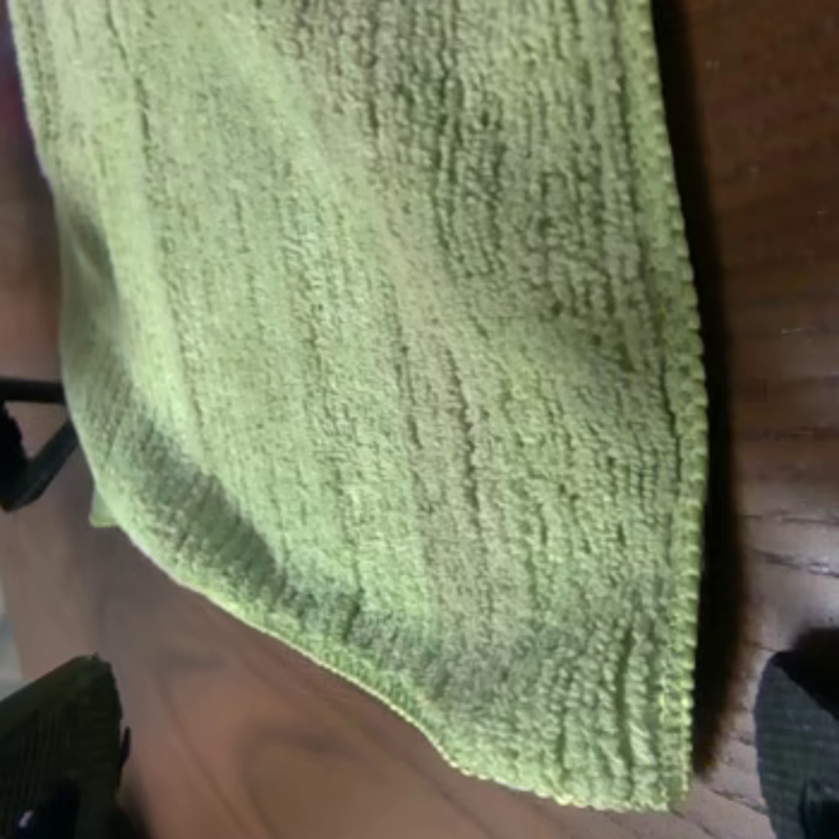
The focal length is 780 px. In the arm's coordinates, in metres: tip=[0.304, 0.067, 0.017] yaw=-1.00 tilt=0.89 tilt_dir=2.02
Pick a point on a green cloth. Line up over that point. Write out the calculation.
Green cloth: at (384, 372)
Spot straight below the gripper: (562, 641)
Offset right in the image ≈ -0.054 m
Offset up in the image ≈ 0.027 m
Image right, in the arm's axes = (cos(yaw), sin(yaw)) = (cos(-1.00), sin(-1.00)) = (0.540, -0.841)
Image up, in the arm's axes = (-sin(yaw), cos(yaw)) = (0.841, 0.540)
Move = offset right × image right + offset up × image up = -0.054 × (0.540, -0.841) + 0.027 × (0.841, 0.540) = (-0.006, 0.060) m
Goal = tip + move = (0.304, 0.067) + (-0.006, 0.060) = (0.298, 0.127) m
Length of the move = √((-0.006)² + 0.060²) = 0.060 m
Lined up before the move (within 0.02 m)? 0.060 ≥ 0.02, so no
